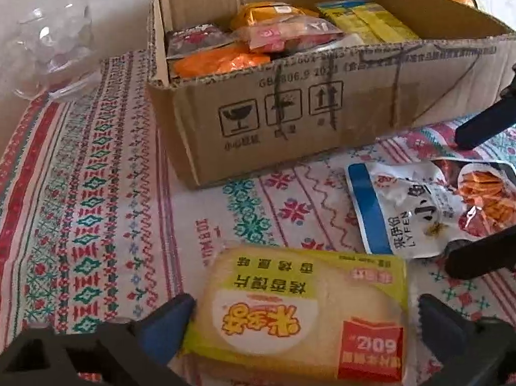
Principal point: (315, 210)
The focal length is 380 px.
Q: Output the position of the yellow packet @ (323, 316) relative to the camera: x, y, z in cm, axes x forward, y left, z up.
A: (12.8, -0.6, -3.7)
